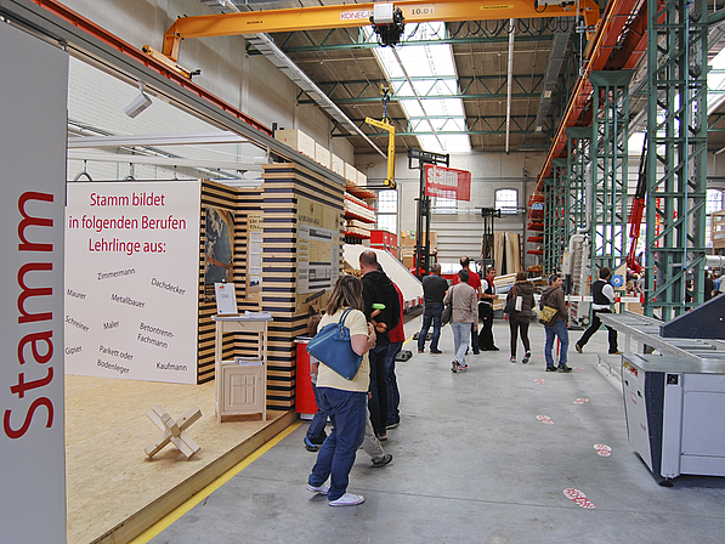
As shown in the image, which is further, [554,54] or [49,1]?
[554,54]

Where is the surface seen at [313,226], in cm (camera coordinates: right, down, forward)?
(-55, -52, 601)

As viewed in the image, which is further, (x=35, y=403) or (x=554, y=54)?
(x=554, y=54)

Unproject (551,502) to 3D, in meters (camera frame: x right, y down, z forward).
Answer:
(1.34, 1.63, 3.72)

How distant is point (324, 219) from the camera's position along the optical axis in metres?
6.35

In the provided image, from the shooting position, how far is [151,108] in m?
11.1

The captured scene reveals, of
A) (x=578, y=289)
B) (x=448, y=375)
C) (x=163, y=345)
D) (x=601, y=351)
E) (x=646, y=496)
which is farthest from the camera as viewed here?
(x=578, y=289)

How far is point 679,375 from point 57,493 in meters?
4.11

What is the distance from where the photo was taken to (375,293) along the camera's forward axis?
4.69 m

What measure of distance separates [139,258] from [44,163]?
4.89m

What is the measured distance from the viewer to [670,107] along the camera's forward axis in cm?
759

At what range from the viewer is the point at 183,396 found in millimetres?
6109

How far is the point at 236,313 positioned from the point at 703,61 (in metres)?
7.24

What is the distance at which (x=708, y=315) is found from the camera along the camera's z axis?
3.54 metres

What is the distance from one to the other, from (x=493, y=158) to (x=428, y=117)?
711 centimetres

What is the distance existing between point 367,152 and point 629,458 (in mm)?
26040

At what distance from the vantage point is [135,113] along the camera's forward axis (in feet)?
11.5

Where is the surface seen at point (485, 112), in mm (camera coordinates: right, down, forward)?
(5405, -7034, 23198)

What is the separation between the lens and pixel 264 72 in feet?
56.3

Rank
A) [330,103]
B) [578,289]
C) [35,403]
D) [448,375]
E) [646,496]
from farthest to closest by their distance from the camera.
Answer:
[330,103] > [578,289] > [448,375] > [646,496] > [35,403]

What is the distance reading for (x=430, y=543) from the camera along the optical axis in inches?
123

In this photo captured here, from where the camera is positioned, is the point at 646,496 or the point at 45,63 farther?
the point at 646,496

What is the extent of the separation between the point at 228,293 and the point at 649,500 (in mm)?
3916
